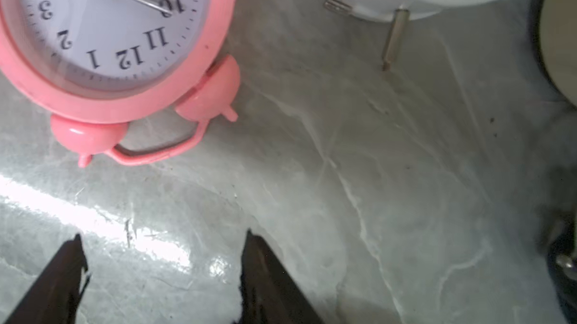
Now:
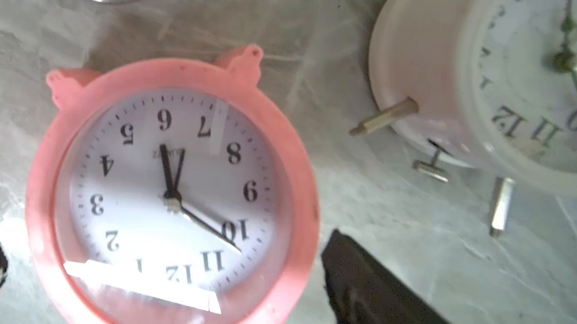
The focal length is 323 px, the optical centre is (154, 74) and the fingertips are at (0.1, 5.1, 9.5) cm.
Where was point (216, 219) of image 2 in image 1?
out of view
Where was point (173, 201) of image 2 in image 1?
out of view
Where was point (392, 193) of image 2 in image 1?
[309, 45]
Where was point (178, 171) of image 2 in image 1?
out of view
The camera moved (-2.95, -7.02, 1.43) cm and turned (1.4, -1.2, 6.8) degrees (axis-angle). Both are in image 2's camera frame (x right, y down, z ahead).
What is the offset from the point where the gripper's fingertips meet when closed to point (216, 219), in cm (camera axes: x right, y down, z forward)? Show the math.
Same point in image 1: out of view, so can't triangulate
Estimated depth: about 11.9 cm
Right of the camera: about 2.3 cm
Down from the camera: about 5.0 cm
Offset = (right, down, depth) - fingertips = (2.3, 5.0, 11.9) - (0.1, 5.1, 9.5) = (2.2, -0.1, 2.4) cm
Between the fingers? no
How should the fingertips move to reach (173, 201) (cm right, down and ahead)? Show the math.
Same point in image 1: out of view, so can't triangulate
Estimated depth: about 11.9 cm
Right of the camera: about 0.7 cm
Down from the camera: about 4.3 cm
Offset = (right, down, depth) - fingertips = (0.7, 4.3, 11.9) - (0.1, 5.1, 9.5) = (0.6, -0.8, 2.4) cm
Between the fingers? no
